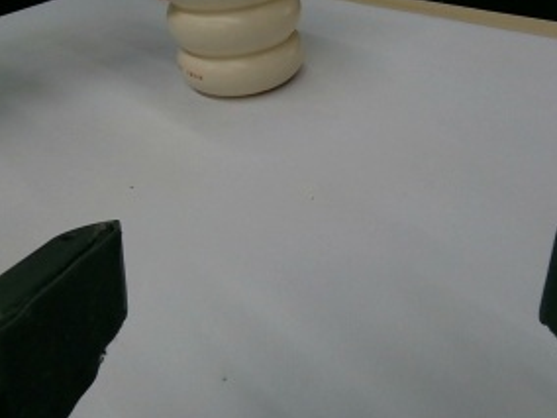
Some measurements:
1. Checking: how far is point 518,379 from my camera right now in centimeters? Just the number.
15.6
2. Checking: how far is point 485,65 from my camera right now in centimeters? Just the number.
33.1
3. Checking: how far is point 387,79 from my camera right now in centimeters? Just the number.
33.3
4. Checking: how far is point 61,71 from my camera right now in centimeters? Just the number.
41.0
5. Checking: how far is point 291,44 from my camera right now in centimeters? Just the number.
32.4
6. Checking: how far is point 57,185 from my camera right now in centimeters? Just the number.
27.9
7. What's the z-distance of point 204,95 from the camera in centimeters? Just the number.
34.4
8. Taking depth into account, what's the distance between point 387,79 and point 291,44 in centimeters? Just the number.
8.0
